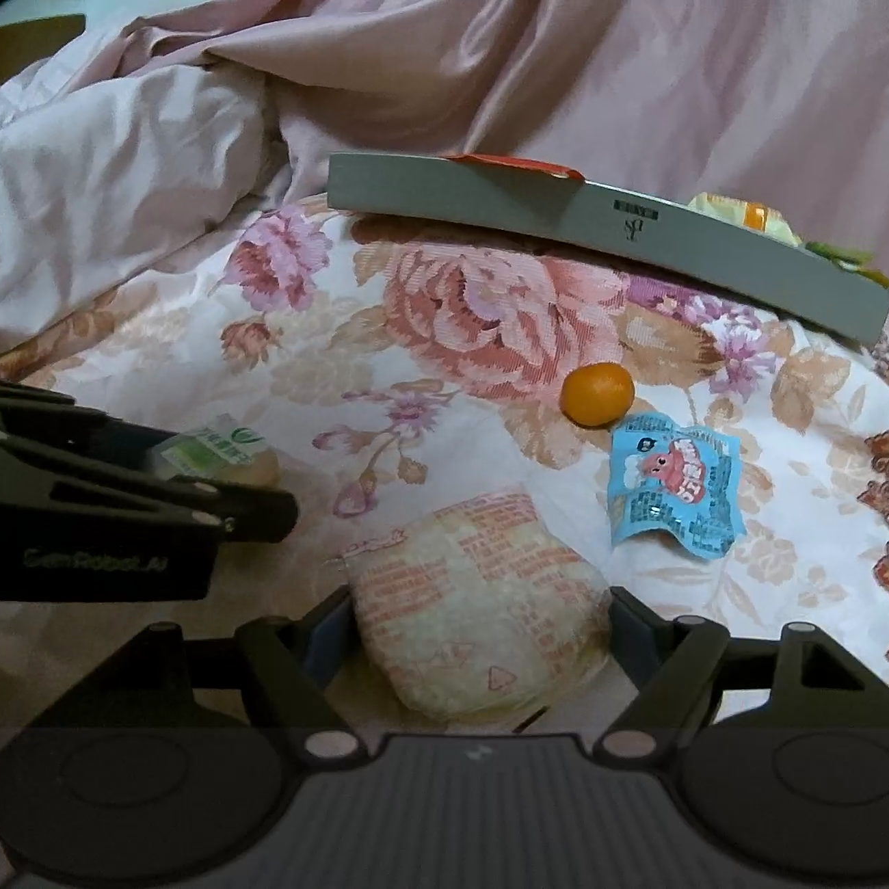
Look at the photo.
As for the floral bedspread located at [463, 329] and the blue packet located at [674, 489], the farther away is the floral bedspread.
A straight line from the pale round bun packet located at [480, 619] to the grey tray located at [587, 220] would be 215 millimetres long.
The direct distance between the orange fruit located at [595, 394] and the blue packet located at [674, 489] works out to 62 millimetres.
